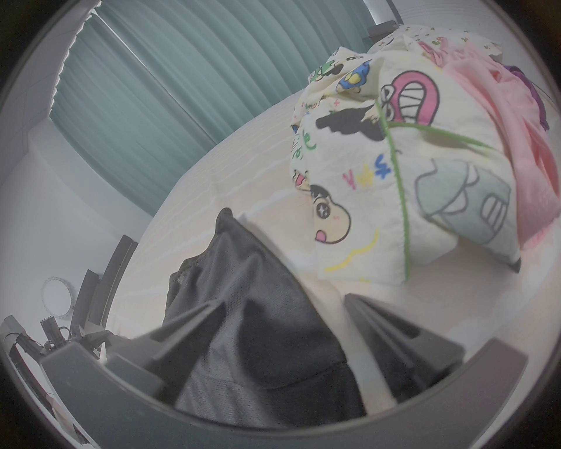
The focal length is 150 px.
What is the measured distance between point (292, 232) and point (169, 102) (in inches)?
66.95

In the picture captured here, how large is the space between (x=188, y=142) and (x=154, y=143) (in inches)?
17.14

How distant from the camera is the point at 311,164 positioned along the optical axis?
0.103 metres

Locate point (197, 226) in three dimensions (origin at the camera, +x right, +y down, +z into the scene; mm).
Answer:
(-142, 4, 237)

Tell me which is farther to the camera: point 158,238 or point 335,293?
point 158,238

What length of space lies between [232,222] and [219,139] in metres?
1.465

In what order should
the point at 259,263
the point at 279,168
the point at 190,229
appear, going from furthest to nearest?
1. the point at 190,229
2. the point at 279,168
3. the point at 259,263

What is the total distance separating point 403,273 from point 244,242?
10.9 centimetres

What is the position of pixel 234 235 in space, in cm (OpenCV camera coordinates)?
(-4.1, 1.0, 13.1)

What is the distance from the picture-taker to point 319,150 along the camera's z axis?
0.092 meters

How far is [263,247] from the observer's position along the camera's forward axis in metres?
0.114

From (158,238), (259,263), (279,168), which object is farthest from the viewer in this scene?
(158,238)

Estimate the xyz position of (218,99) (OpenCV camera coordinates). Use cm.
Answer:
(-50.9, -102.9, 97.4)

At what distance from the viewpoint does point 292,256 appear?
0.109 metres

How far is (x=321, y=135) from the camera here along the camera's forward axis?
86 mm

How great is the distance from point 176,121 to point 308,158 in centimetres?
166.7

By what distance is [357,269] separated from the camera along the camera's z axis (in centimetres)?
7.6

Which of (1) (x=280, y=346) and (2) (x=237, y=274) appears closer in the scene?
(1) (x=280, y=346)

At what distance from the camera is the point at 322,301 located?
8.0 cm

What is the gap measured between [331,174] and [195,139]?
1645 mm

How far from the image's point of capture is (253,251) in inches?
4.45

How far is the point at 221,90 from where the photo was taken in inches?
36.24

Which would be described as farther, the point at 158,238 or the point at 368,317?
the point at 158,238
